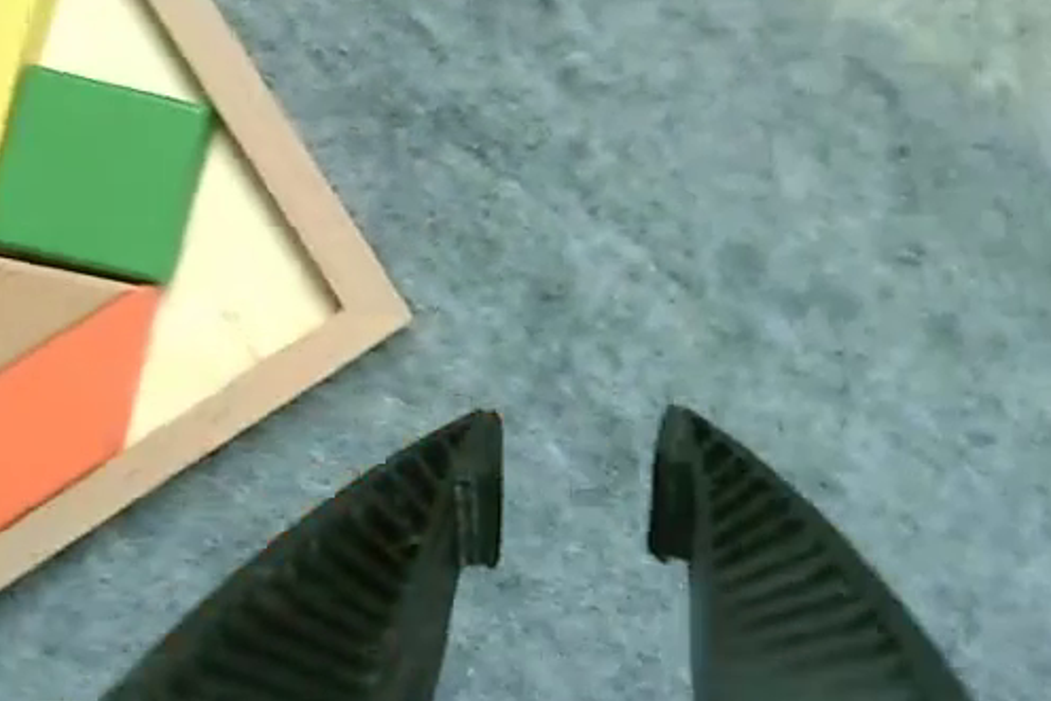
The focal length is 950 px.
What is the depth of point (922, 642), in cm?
8.6
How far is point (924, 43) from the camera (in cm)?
21.1
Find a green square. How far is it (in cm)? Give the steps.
Location: (96, 172)
Endpoints: (75, 270), (116, 86)
Span in the image = √((116 - 75)² + (270 - 86)²) = 189 px
Actual span ≈ 3.7 cm
Distance = focal length · actual span / span in the image = 950 · 3.7 / 189 = 18.6 cm
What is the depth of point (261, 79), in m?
0.196
